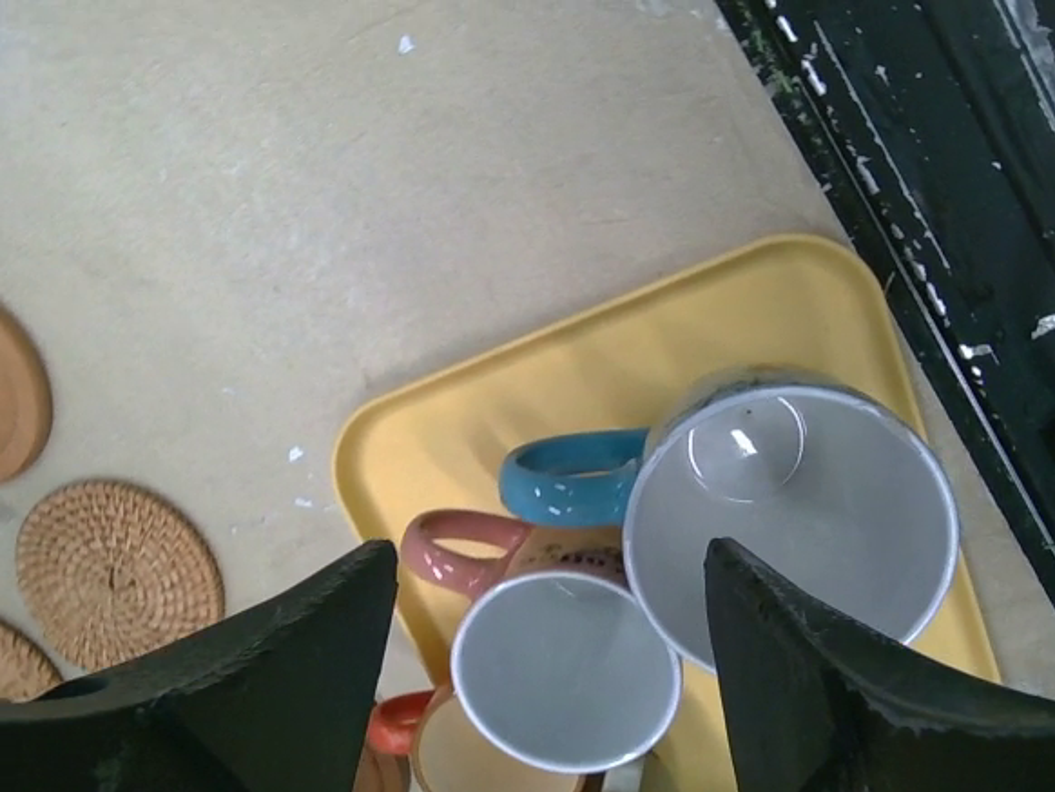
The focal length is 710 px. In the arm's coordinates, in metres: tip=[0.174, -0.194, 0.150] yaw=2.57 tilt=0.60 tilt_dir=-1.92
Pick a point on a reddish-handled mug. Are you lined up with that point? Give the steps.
Reddish-handled mug: pixel (566, 673)
Going straight down, the gripper lands at: (582, 491)
Offset right in the picture ≈ -0.010 m
Offset up in the picture ≈ -0.078 m
Picture right, in the arm's axes = (cos(yaw), sin(yaw)) = (cos(2.57), sin(2.57)) = (-0.841, 0.541)
Picture up, in the arm's axes = (-sin(yaw), cos(yaw)) = (-0.541, -0.841)
Move = offset right * picture right + offset up * picture up = -0.010 * (-0.841, 0.541) + (-0.078) * (-0.541, -0.841) = (0.051, 0.060) m
Goal = tip + move = (0.174, -0.194) + (0.051, 0.060) = (0.225, -0.134) m
Distance to move = sqrt(0.051^2 + 0.060^2) = 0.079 m
Lined up (within 0.02 m)? 0.079 >= 0.02, so no
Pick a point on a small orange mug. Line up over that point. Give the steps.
Small orange mug: pixel (475, 785)
Going straight down, the gripper lands at: (582, 491)
Offset right in the picture ≈ -0.046 m
Offset up in the picture ≈ -0.132 m
Picture right, in the arm's axes = (cos(yaw), sin(yaw)) = (cos(2.57), sin(2.57)) = (-0.841, 0.541)
Picture up, in the arm's axes = (-sin(yaw), cos(yaw)) = (-0.541, -0.841)
Move = offset right * picture right + offset up * picture up = -0.046 * (-0.841, 0.541) + (-0.132) * (-0.541, -0.841) = (0.110, 0.086) m
Goal = tip + move = (0.174, -0.194) + (0.110, 0.086) = (0.284, -0.108) m
Distance to move = sqrt(0.110^2 + 0.086^2) = 0.140 m
Lined up before moving (within 0.02 m)? 0.140 >= 0.02, so no
